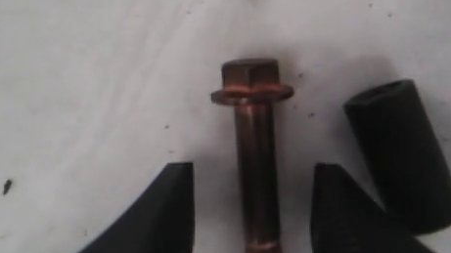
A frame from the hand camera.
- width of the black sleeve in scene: 18 mm.
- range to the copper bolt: 115 mm.
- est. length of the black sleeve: 36 mm.
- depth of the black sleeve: 111 mm.
